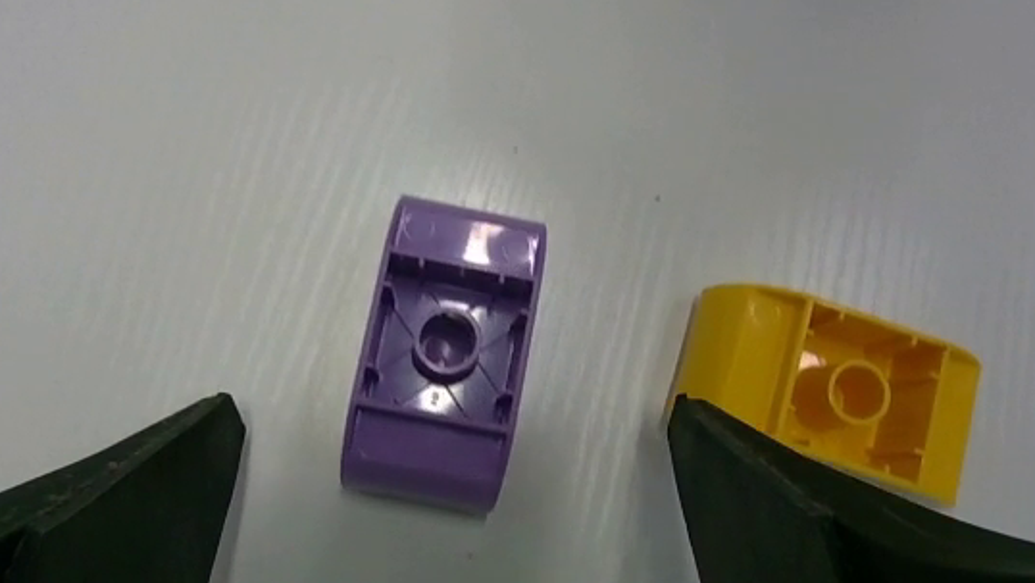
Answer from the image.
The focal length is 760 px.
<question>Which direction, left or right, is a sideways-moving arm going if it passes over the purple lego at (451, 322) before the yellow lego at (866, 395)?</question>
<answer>Right</answer>
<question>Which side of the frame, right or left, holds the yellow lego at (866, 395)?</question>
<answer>Right</answer>
